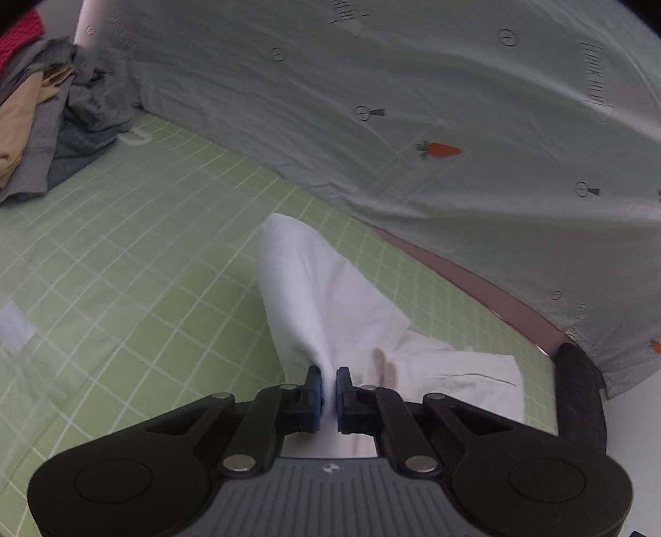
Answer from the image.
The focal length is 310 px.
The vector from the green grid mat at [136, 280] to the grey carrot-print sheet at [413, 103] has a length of 47 cm.
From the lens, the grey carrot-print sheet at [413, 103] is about 40 cm away.
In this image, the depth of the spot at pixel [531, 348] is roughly 62 cm.
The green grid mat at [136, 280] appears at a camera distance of 29 cm.
